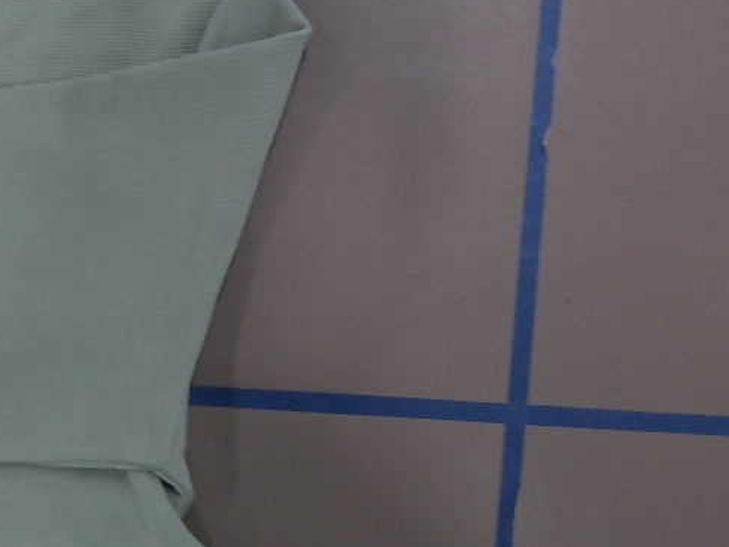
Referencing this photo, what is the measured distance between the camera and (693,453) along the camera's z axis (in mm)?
339

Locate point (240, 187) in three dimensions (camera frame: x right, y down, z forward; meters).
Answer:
(-0.059, -0.041, 0.330)

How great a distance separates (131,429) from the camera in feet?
1.057

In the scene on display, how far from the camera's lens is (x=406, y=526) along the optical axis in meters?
0.337

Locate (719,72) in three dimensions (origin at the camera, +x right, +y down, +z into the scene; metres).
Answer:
(0.176, -0.100, 0.336)

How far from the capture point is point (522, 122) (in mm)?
335

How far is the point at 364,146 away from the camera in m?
0.334

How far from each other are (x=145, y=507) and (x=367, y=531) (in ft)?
0.344

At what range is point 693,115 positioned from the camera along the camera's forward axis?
0.336m

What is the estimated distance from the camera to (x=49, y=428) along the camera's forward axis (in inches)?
12.94

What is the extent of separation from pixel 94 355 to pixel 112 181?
8.2cm

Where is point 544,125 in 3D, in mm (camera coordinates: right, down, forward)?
(89, -72, 335)

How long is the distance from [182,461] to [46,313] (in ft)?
0.309

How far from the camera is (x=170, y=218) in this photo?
0.329 metres

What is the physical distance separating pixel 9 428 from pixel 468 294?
22.7 cm

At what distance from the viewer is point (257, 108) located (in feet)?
1.075

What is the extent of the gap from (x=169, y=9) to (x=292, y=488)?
237 mm

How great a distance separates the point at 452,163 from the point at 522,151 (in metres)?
0.035
